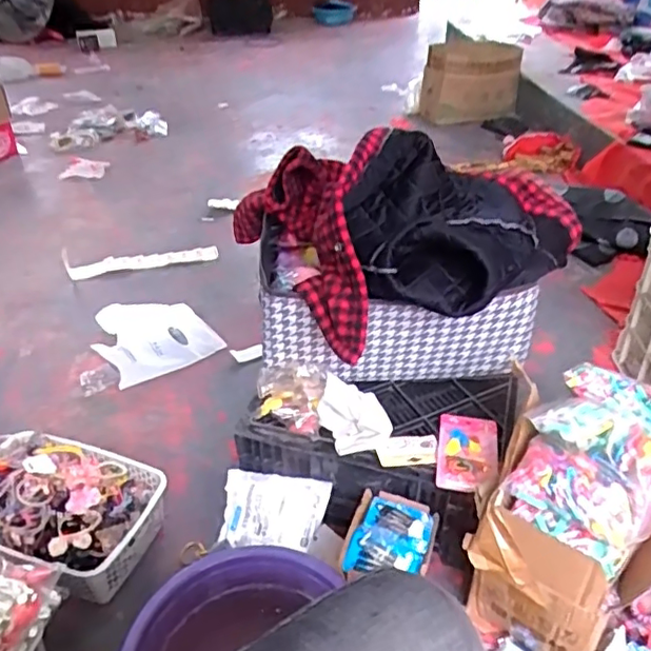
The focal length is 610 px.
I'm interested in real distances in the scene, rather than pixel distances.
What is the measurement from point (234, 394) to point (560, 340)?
0.710 m

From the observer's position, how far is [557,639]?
719mm

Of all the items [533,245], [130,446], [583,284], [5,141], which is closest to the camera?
[533,245]

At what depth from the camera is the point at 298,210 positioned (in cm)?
104.5

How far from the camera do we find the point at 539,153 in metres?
2.156

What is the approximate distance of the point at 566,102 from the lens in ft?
7.390

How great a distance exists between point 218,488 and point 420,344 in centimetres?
46.7

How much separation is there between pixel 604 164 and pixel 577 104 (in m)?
0.449

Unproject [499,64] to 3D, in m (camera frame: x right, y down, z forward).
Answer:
(0.694, -1.038, 2.427)

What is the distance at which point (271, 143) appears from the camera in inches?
95.27

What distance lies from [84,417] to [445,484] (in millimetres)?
746

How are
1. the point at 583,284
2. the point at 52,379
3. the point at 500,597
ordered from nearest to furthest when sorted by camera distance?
the point at 500,597 → the point at 52,379 → the point at 583,284

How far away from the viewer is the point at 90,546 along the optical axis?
84.5 cm

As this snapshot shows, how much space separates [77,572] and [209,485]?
0.310 m

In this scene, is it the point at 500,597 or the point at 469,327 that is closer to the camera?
the point at 500,597

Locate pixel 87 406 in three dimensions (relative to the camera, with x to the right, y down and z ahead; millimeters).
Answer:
(-475, 161, 1220)

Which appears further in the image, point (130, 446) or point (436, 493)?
point (130, 446)

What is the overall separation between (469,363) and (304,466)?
0.976ft

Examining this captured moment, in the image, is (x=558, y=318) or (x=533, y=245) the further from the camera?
(x=558, y=318)

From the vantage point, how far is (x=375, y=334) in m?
0.869

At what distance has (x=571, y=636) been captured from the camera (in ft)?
2.295

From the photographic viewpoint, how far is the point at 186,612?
802mm

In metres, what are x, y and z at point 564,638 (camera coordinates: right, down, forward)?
(0.277, 0.364, 0.708)
